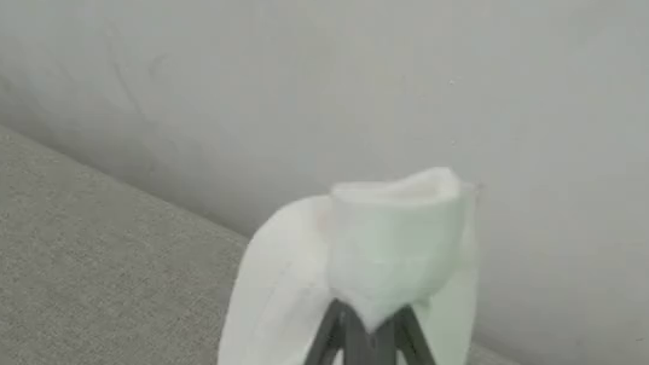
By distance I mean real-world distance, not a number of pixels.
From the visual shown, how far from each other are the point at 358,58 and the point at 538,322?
0.639ft

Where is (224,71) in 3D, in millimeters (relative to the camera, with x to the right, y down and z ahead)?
(-56, -61, 347)

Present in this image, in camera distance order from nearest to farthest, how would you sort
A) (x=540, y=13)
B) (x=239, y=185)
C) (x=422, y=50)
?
1. (x=540, y=13)
2. (x=422, y=50)
3. (x=239, y=185)

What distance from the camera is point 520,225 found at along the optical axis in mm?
315

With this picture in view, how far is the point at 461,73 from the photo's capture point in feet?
0.91

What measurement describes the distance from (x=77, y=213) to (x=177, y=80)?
98 mm

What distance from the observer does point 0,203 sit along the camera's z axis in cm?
34.1

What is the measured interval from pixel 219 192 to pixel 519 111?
0.744 ft

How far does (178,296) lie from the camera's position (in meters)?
0.30

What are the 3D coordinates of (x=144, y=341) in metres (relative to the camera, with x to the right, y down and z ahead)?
(-0.084, 0.074, 0.280)

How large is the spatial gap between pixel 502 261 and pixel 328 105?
5.25 inches

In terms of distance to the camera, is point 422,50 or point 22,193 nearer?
point 422,50

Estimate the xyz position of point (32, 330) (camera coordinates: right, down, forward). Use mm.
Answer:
(-135, 69, 281)

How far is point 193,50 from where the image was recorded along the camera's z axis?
34.9cm

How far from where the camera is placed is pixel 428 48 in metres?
0.28

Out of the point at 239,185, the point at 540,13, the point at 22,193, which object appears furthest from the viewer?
the point at 239,185

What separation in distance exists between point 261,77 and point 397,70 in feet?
0.27

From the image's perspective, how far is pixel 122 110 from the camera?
0.41 m

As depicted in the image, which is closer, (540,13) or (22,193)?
(540,13)

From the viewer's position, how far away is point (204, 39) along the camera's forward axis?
0.34 meters

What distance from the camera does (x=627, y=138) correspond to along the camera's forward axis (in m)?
0.26

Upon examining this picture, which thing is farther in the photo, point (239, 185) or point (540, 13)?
point (239, 185)

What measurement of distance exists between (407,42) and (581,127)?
0.288 ft
